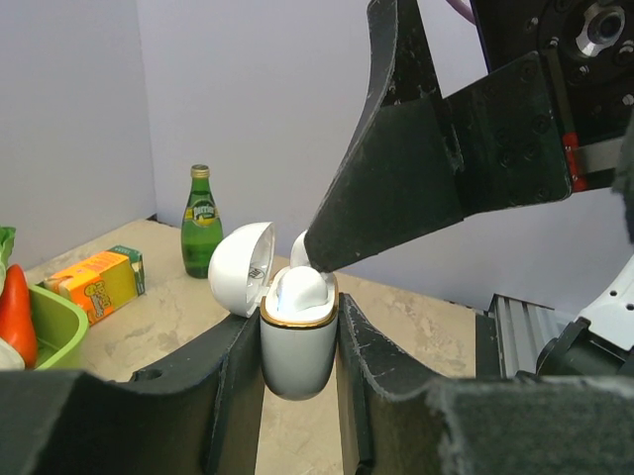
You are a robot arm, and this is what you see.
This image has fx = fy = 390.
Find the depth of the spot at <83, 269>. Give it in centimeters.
50.9
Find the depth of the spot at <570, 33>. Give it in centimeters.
12.3
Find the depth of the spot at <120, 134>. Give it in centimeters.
72.8
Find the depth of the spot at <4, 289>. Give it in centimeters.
42.2
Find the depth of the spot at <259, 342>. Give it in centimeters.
10.9
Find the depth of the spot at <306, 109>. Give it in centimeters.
66.6
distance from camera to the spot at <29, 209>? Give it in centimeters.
59.9
